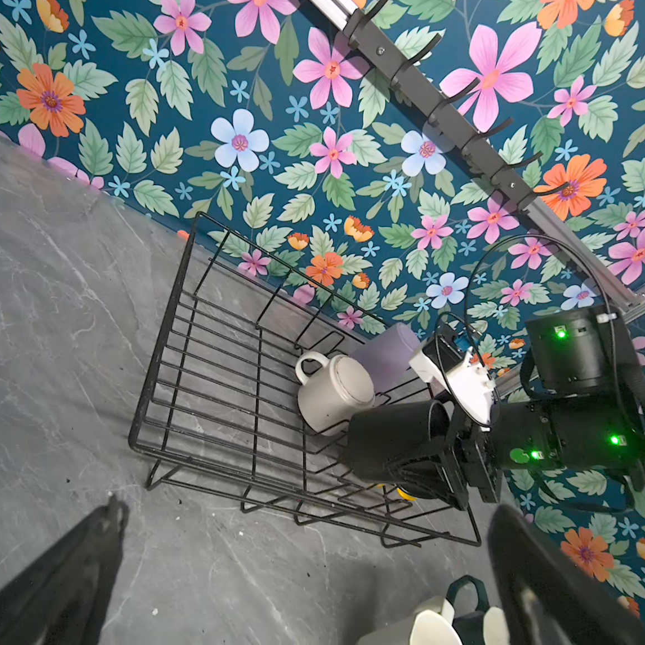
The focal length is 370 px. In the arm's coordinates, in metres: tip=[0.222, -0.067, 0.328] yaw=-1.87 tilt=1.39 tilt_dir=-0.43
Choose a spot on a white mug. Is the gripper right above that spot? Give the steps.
White mug: pixel (335, 392)
Going straight down, the gripper lands: below the picture
Error right in the picture: about 0.206 m
Error up in the picture: about 0.280 m
Picture right, in the arm's axes = (cos(yaw), sin(yaw)) = (cos(-1.87), sin(-1.87)) = (-0.295, -0.956)
Picture up, in the arm's axes = (-sin(yaw), cos(yaw)) = (0.956, -0.295)
Move = error right * picture right + error up * picture up = 0.206 * (-0.295, -0.956) + 0.280 * (0.956, -0.295) = (0.207, -0.280) m
New position = tip + move = (0.222, -0.067) + (0.207, -0.280) = (0.429, -0.347) m
Length of the move = sqrt(0.207^2 + (-0.280)^2) = 0.348 m
Lined up (within 0.02 m)? 0.348 >= 0.02, so no
